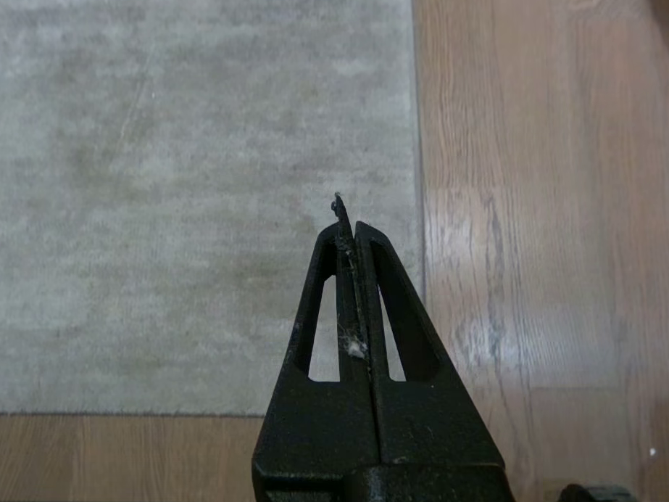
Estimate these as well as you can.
point 379,52 or point 18,299 nearer to camera Point 18,299.
Please determine how far apart point 549,202 and point 18,299 are. (in cm) Round it. 82 cm.
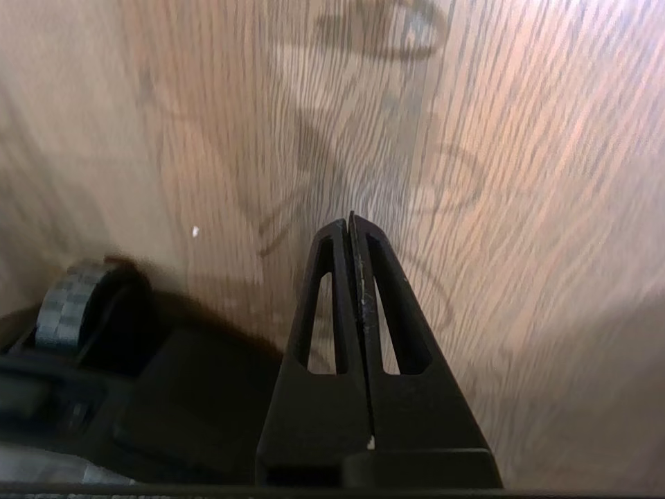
point 322,46 or point 359,208 nearer to camera Point 322,46.
Please determine how far apart point 382,165 and point 537,30 are. (in cm) Round it. 15 cm.
